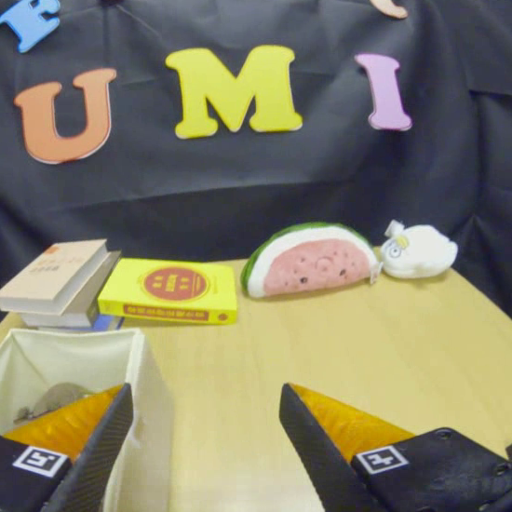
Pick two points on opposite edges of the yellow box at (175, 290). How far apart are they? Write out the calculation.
Actual size ≈ 26.1 cm
Endpoints: (104, 286), (236, 295)
Size in the image = √((236 - 104)² + (295 - 286)²) = 132 px
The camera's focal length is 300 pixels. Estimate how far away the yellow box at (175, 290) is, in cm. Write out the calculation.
Depth = focal length × actual size / size in the image = 300 × 26.1 / 132 = 59.3 cm
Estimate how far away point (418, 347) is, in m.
0.416
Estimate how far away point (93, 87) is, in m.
0.684
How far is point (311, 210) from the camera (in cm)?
86.0
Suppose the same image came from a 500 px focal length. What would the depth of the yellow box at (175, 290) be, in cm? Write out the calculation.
Depth = focal length × actual size / size in the image = 500 × 26.1 / 132 = 98.9 cm
